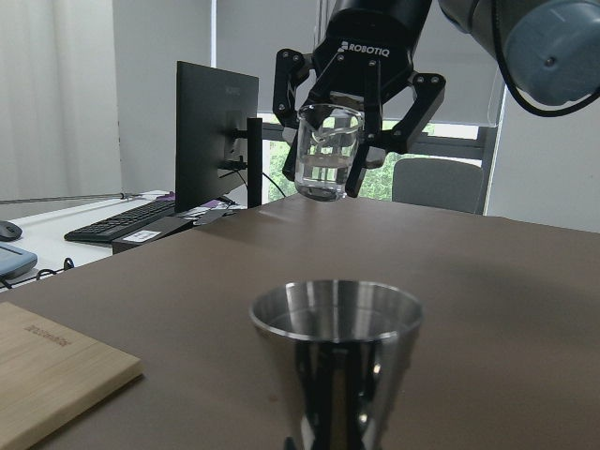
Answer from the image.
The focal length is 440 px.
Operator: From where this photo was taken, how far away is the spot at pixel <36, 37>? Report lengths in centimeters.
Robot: 224.4 cm
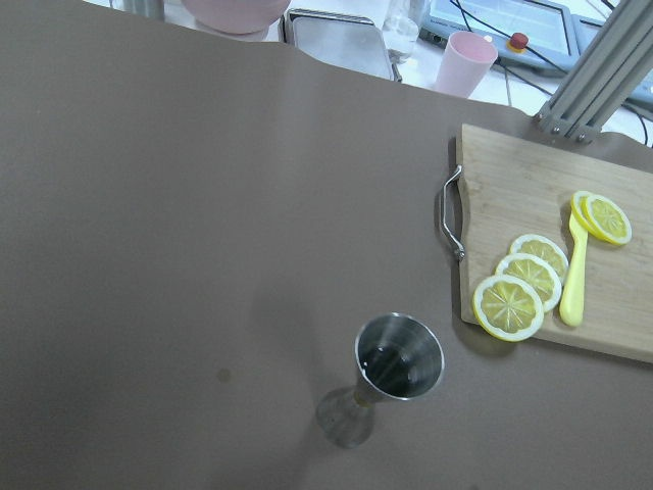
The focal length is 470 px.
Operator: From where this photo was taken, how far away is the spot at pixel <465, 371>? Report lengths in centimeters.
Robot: 37.7 cm
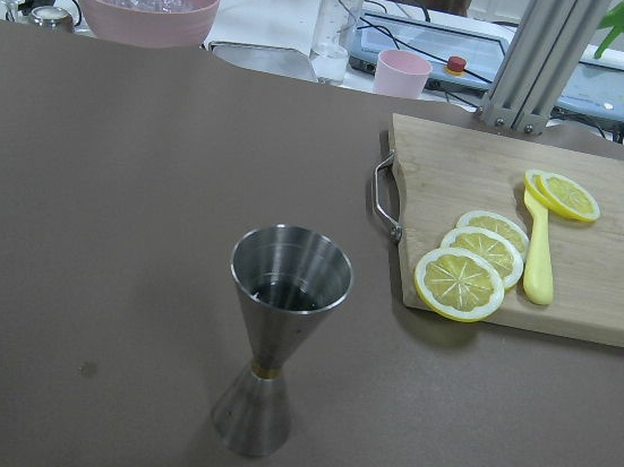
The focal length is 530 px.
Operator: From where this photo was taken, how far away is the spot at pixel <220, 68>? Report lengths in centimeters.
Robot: 56.0 cm
